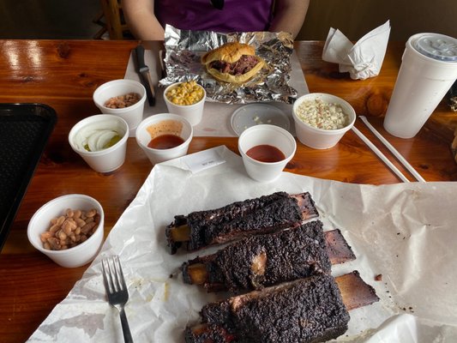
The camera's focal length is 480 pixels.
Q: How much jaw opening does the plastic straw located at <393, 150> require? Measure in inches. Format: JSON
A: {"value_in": 0.3}
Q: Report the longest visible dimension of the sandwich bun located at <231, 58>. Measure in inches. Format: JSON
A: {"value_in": 4.7}
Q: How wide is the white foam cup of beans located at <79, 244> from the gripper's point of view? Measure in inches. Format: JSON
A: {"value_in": 3.8}
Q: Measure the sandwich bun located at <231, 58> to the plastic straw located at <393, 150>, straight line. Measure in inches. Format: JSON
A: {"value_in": 13.4}
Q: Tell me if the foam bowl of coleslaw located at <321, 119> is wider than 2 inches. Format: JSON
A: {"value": true}
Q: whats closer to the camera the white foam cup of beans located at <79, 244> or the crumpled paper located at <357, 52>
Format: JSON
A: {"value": "white foam cup of beans"}
